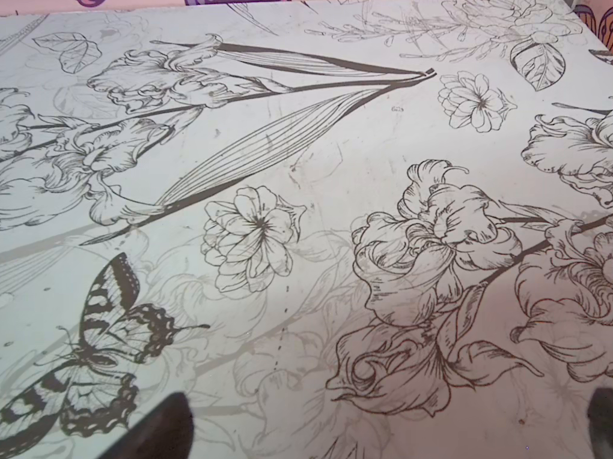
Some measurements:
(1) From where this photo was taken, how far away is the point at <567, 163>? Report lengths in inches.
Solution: 9.2in
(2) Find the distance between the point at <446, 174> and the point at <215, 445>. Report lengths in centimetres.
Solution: 17.5cm
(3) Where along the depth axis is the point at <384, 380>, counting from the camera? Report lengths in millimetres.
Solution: 180mm
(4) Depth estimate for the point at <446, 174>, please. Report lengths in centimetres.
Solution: 24.0cm
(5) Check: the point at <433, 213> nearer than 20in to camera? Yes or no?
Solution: yes
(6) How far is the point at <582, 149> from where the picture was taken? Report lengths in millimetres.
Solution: 239mm
